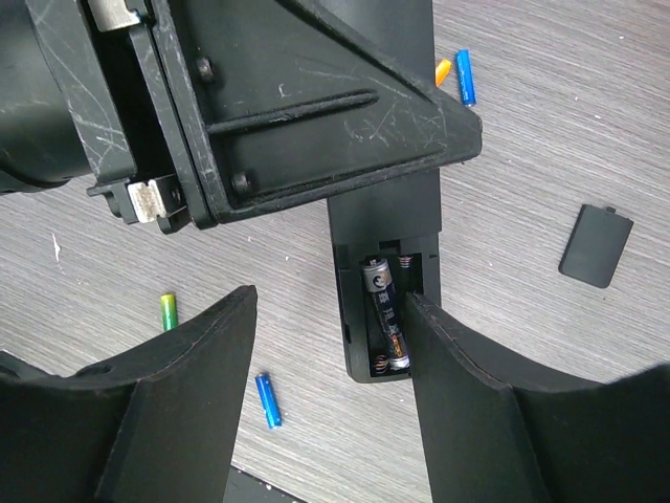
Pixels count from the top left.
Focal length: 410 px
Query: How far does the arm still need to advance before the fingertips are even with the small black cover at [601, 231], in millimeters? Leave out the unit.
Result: 127
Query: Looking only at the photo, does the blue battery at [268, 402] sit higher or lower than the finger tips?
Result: lower
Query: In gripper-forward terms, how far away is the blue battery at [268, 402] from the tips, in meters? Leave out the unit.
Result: 0.032
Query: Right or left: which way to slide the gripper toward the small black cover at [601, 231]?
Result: right
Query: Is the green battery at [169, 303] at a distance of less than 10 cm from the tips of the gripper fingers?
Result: no
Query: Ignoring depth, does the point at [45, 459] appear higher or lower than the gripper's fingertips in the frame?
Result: lower
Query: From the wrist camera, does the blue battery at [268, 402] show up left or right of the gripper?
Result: left
